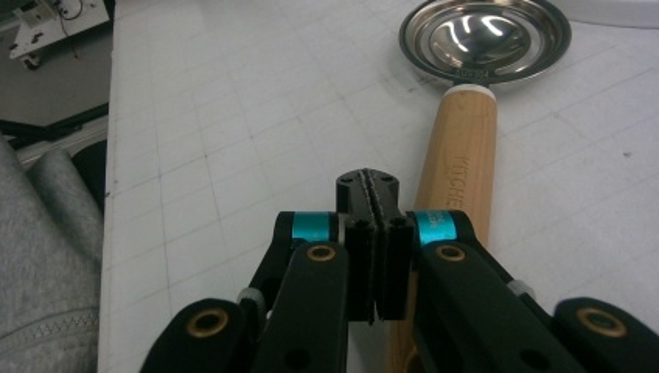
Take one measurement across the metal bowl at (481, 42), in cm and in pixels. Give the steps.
Real span: about 7.0 cm
Edge pixels: (400, 42), (569, 42)
Span in pixels = 569 - 400 = 169 px
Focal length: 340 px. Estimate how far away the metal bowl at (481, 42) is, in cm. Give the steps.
Depth = focal length * real span / span in pixels = 340 * 7.0 / 169 = 14.1 cm
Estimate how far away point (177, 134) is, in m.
0.17
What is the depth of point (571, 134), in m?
0.13
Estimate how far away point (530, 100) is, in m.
0.14
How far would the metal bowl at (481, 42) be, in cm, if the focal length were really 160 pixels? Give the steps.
Depth = focal length * real span / span in pixels = 160 * 7.0 / 169 = 6.6 cm
